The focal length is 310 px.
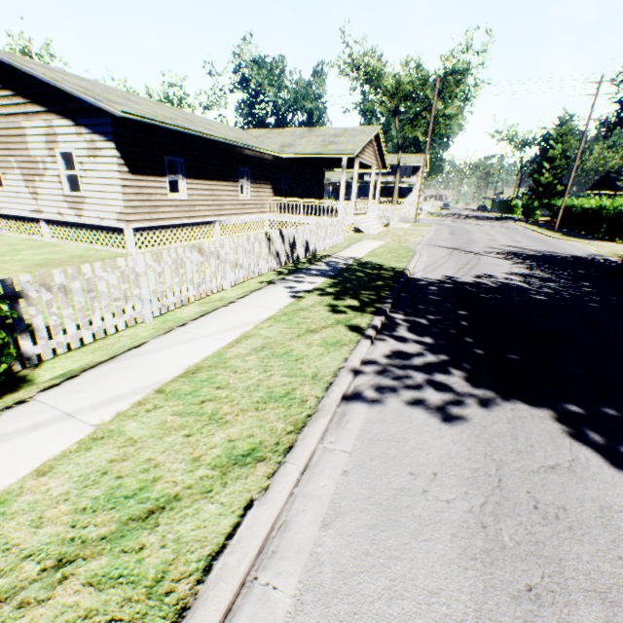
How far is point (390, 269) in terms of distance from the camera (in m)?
10.9

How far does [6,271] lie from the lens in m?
8.88

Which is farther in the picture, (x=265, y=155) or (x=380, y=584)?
(x=265, y=155)

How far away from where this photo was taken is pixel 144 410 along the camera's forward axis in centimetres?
351

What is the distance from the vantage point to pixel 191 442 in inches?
122

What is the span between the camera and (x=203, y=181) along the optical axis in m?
14.5

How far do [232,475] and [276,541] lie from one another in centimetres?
66

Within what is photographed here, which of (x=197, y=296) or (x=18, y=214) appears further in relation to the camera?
(x=18, y=214)

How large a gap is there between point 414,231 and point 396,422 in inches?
906

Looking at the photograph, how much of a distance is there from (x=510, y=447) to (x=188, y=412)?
11.7ft

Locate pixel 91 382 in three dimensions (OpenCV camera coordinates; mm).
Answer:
(-2811, 900, 3971)

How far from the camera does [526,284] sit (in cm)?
1012

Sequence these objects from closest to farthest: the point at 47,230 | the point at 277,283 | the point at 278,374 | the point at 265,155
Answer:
1. the point at 278,374
2. the point at 277,283
3. the point at 47,230
4. the point at 265,155

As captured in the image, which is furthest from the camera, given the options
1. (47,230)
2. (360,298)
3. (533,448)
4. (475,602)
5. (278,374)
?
(47,230)

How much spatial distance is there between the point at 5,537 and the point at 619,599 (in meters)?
4.26

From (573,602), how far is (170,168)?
25.8m

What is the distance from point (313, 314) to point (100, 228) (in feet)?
34.5

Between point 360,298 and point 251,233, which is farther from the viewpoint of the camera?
point 251,233

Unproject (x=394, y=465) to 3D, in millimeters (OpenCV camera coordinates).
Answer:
(824, 1528, 3084)

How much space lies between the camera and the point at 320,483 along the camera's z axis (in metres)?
2.87

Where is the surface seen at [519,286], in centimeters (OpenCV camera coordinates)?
(657, -78, 984)

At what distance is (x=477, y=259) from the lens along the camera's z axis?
14.1m

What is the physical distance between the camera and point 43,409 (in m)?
3.46
